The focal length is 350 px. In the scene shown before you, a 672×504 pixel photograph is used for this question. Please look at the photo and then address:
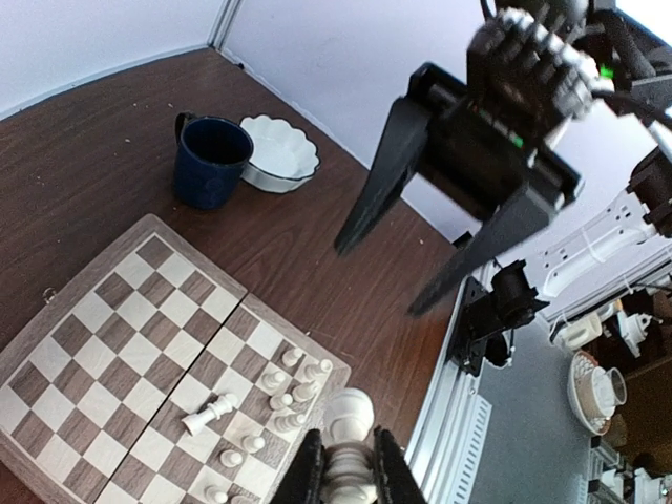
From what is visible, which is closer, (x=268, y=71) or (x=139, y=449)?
(x=139, y=449)

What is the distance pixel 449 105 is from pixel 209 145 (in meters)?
0.348

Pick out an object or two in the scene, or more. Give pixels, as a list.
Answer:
- blue mug (210,161)

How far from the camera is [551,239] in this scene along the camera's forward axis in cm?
63.8

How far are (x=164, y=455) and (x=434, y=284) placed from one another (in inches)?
10.02

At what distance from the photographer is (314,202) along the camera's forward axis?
532 mm

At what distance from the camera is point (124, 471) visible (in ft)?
0.698

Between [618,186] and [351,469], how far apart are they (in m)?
0.705

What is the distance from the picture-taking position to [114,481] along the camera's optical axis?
0.204m

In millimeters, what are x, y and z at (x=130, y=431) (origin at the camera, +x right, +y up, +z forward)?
(-179, -140, 234)

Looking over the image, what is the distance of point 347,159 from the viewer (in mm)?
642

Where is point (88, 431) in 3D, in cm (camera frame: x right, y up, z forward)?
(-21.0, -13.7, 21.3)

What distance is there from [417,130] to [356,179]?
0.477 metres

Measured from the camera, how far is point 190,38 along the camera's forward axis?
59.0cm

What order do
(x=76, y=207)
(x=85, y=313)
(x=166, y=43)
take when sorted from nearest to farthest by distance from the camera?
1. (x=85, y=313)
2. (x=76, y=207)
3. (x=166, y=43)

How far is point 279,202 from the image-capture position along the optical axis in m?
0.493

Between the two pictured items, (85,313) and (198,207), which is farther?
(198,207)

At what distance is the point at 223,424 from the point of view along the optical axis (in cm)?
28.1
